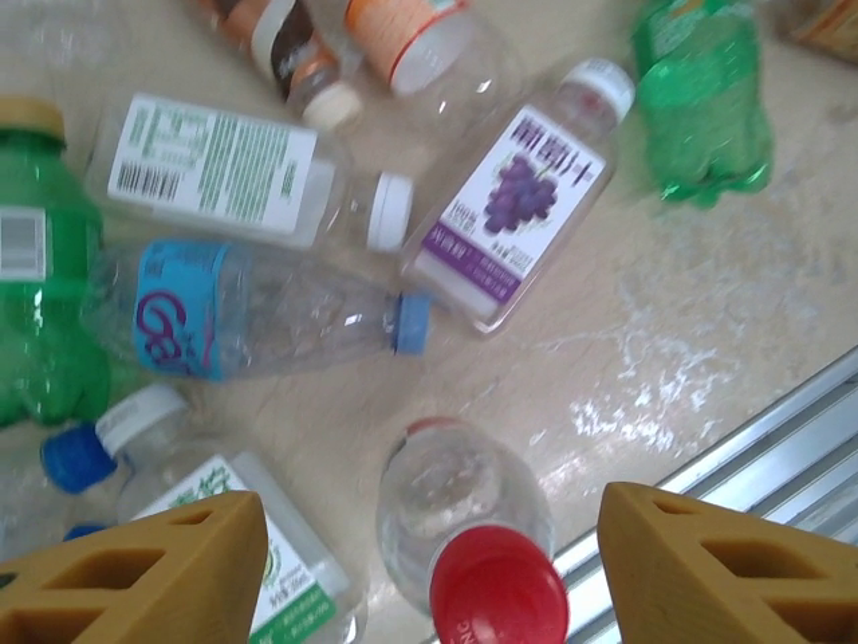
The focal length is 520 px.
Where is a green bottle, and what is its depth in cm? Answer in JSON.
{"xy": [55, 372], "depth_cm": 23.8}
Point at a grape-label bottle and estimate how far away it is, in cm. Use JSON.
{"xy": [538, 167], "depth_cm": 26.5}
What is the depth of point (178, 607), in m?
0.066
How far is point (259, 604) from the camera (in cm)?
23.9
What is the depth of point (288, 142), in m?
0.258
